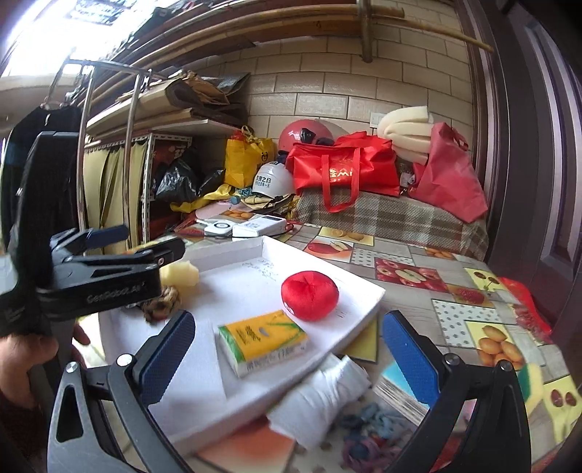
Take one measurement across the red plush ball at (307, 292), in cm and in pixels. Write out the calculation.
Actual span ~ 6.4 cm
Edge pixels: (293, 274), (326, 316)
Span in pixels = sqrt((326 - 293)**2 + (316 - 274)**2) = 53 px
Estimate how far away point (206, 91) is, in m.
0.794
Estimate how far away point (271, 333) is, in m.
0.194
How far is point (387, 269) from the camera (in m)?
0.437
